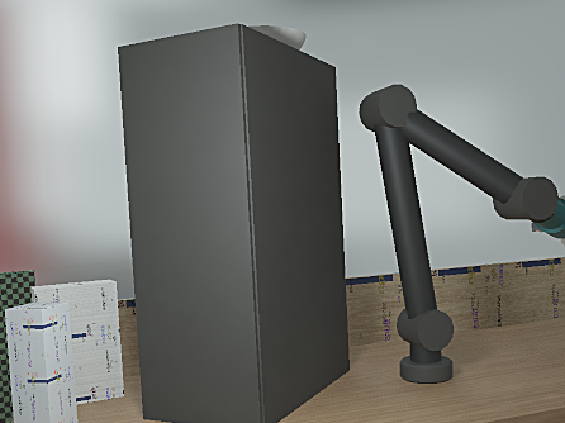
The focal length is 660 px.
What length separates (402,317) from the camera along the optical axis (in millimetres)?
1296

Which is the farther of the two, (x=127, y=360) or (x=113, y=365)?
(x=127, y=360)

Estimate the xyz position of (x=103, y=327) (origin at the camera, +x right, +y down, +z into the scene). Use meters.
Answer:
(-0.338, 0.219, 1.233)

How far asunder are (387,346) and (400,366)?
0.997ft

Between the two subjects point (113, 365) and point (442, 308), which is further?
point (442, 308)

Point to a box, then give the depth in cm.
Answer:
[42, 375], 97.2 cm

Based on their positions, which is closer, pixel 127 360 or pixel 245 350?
pixel 245 350

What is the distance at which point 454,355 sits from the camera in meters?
1.454

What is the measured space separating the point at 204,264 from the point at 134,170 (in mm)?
199

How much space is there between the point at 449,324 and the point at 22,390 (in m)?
0.760

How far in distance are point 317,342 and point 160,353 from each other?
0.977 ft

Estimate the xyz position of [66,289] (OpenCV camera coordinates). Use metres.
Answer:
(-0.397, 0.143, 1.205)

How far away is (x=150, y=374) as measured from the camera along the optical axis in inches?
43.07

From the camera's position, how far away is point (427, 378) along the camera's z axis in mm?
1233

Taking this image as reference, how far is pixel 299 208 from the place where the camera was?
46.01 inches

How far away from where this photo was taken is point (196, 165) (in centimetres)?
104.1

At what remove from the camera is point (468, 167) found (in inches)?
47.64

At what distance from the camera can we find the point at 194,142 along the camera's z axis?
104.2 cm
